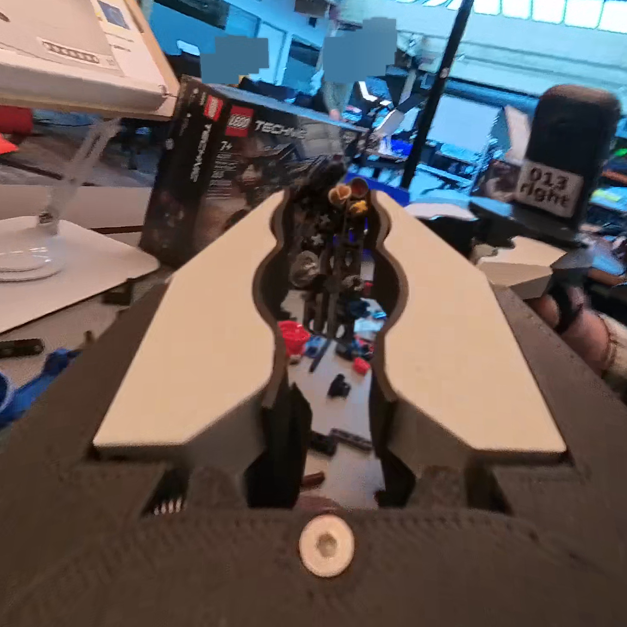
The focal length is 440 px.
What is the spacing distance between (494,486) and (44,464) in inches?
2.44

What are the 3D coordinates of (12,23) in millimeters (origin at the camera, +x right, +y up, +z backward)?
(-202, 197, -274)

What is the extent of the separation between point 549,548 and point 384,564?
19 mm

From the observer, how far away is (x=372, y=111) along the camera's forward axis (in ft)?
10.576

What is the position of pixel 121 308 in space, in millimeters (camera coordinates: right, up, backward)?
(-163, 10, -387)

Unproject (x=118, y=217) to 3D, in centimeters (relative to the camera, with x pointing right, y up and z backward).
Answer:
(-25.1, 13.1, -56.5)

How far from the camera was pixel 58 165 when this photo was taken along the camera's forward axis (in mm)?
3145

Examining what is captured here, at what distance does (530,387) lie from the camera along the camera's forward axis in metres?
0.073

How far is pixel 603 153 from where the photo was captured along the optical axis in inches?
9.43

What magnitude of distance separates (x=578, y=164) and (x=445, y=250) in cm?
21.3

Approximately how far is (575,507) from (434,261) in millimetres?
54

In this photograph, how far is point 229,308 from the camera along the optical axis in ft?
0.293

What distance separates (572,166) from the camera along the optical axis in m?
0.253

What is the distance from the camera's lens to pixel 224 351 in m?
0.081

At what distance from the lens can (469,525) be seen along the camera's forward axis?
55mm

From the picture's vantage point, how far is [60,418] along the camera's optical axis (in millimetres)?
72
